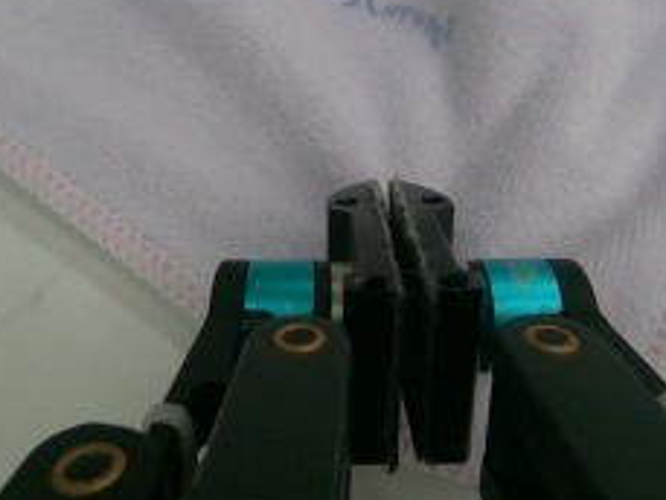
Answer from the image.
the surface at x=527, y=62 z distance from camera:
12 cm.
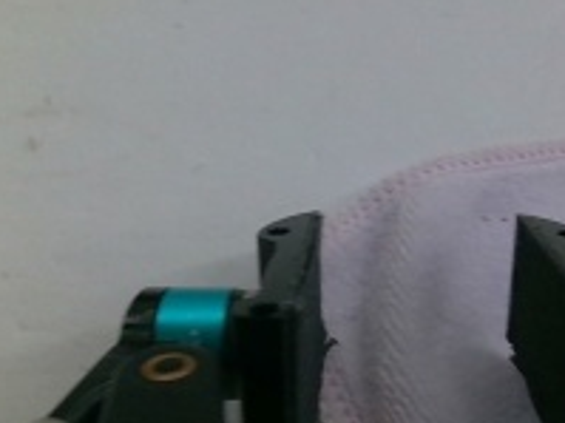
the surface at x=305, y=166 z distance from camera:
13 cm.
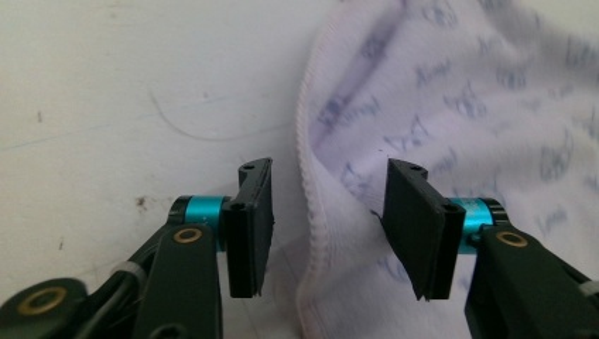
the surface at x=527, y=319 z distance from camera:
5 cm.
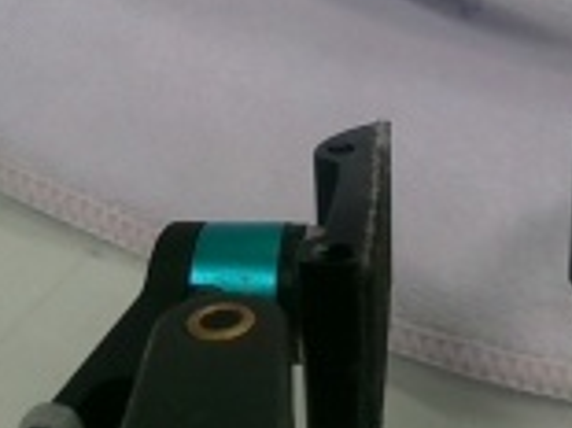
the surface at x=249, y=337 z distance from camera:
7 cm.
